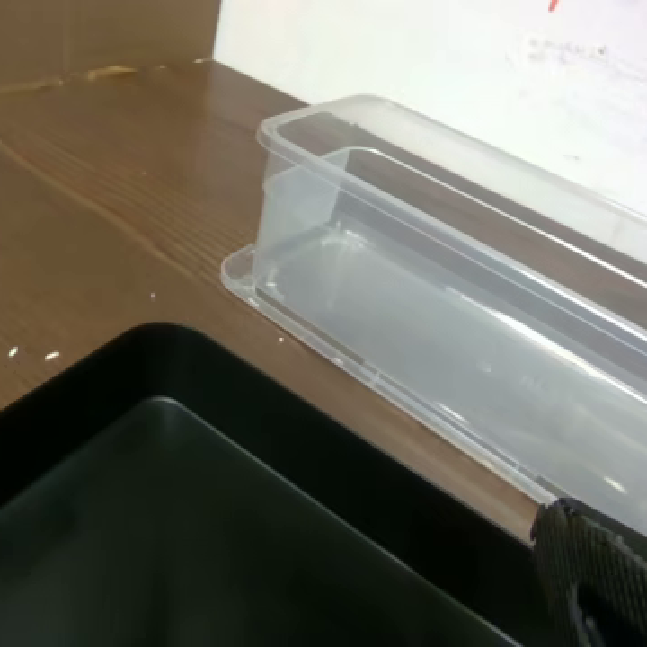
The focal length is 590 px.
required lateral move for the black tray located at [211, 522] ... left
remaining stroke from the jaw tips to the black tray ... 0.108 meters
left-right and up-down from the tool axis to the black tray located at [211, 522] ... left: 0.021 meters, down: 0.106 meters
